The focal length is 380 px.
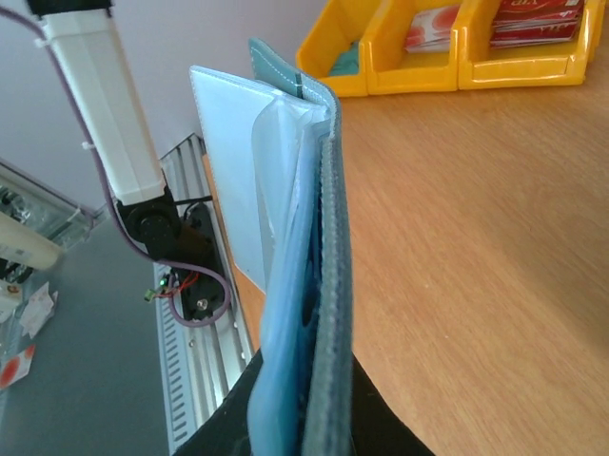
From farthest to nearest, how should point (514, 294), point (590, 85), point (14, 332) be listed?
point (14, 332)
point (590, 85)
point (514, 294)

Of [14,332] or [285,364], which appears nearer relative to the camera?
[285,364]

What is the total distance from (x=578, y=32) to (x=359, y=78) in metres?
0.25

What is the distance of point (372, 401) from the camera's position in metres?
0.06

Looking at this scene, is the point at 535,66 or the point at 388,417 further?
the point at 535,66

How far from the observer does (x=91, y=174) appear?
29.38 inches

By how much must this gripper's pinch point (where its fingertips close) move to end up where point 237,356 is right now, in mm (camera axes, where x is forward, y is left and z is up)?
(334, 75, -118)

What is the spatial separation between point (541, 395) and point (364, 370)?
0.14 meters

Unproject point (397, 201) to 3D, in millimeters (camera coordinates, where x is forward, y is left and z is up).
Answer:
(428, -109, 27)

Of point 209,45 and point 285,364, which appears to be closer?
point 285,364

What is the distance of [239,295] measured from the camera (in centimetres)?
47.8

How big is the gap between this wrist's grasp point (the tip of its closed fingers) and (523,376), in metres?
0.27

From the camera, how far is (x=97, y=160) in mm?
387

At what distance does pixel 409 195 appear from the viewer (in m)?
0.42

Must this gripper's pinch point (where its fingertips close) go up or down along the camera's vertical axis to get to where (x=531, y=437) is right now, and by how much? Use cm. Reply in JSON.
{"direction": "down", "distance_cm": 12.0}

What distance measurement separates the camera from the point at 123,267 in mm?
639

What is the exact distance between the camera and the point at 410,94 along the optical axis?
50.4cm

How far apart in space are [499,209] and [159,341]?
446 millimetres

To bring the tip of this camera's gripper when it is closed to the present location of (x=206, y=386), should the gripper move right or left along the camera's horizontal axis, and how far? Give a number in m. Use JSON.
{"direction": "left", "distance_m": 0.111}

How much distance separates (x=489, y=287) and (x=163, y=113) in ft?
2.08

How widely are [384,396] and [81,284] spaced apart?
1.935 feet

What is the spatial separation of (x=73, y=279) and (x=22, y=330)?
13.7cm

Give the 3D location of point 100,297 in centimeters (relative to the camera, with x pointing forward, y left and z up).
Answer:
(62.6, 33.9, -12.3)

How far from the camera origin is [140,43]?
2.011 ft

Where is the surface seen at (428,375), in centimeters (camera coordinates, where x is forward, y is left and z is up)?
(32.1, -11.0, -13.0)

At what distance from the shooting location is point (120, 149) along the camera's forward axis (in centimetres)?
37.9

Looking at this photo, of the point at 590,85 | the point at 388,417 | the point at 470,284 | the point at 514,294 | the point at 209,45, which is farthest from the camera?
the point at 209,45
